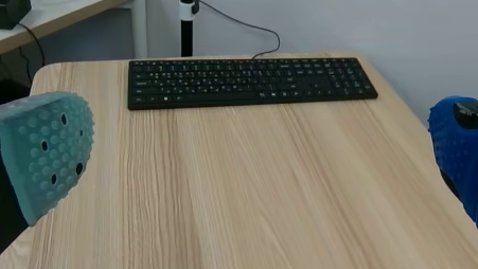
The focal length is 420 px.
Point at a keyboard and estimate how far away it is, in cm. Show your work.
Location: (183, 83)
Opposite edges: (128, 85), (370, 81)
Span in the image = sqrt((370 - 128)^2 + (85 - 81)^2) = 242 px
Real span ≈ 40.7 cm
Distance = focal length * real span / span in the image = 420 * 40.7 / 242 = 70.6 cm
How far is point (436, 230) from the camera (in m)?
0.517
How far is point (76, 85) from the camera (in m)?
0.641
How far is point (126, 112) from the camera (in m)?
0.606
